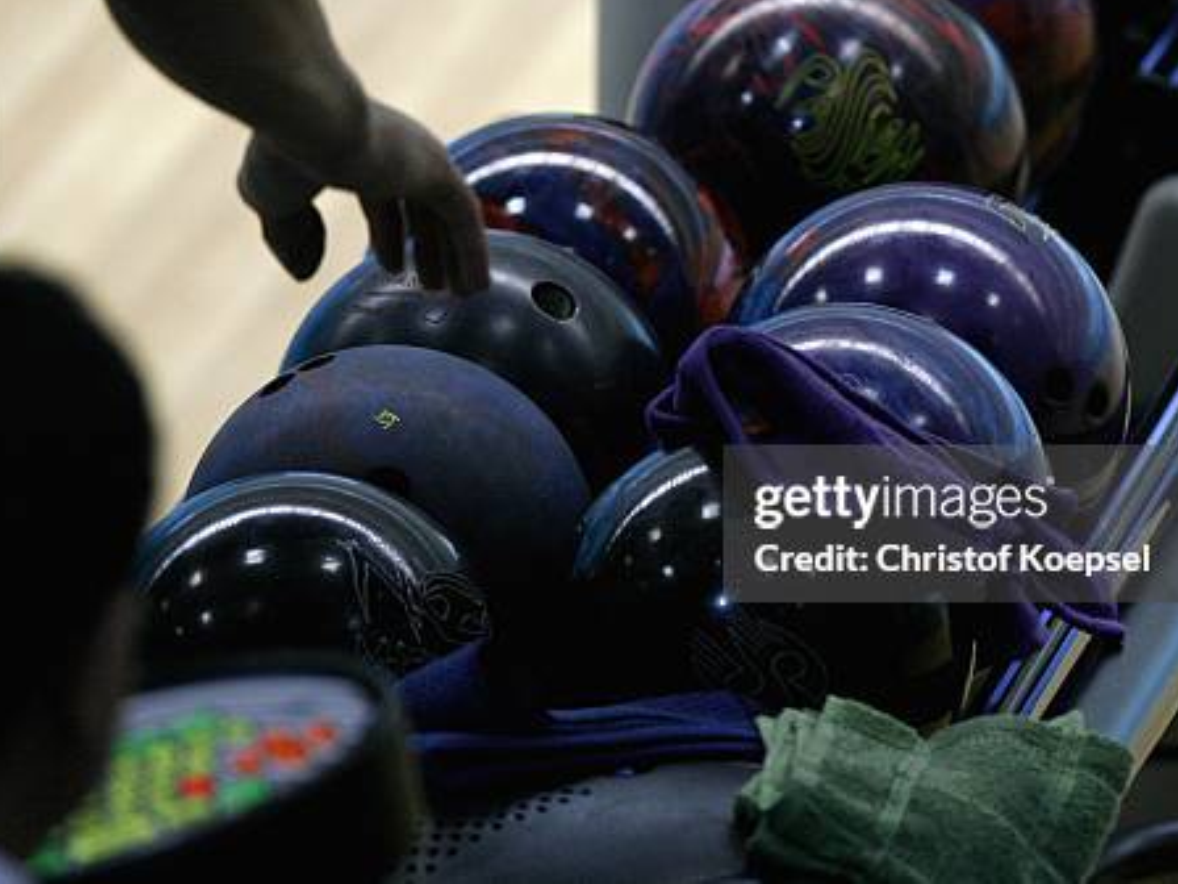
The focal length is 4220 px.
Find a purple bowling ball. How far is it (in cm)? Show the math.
Position in the image: (829, 88)
Edges: (635, 88), (1018, 98)
Apparent span = √((1018 - 635)² + (98 - 88)²) = 383 px
Real span ≈ 22.8 cm
Depth = focal length · real span / apparent span = 4220 · 22.8 / 383 = 251.2 cm
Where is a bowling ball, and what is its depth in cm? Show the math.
Position in the image: (424, 453)
Edges: (256, 395), (582, 511)
Apparent span = √((582 - 256)² + (511 - 395)²) = 346 px
Real span ≈ 17.8 cm
Depth = focal length · real span / apparent span = 4220 · 17.8 / 346 = 217.1 cm
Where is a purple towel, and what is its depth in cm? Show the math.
Position in the image: (837, 411)
Edges: (684, 353), (1121, 627)
Apparent span = √((1121 - 684)² + (627 - 353)²) = 516 px
Real span ≈ 23.9 cm
Depth = focal length · real span / apparent span = 4220 · 23.9 / 516 = 195.5 cm
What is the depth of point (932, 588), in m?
1.94
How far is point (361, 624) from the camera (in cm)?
199.0
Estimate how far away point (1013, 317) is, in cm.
224.2
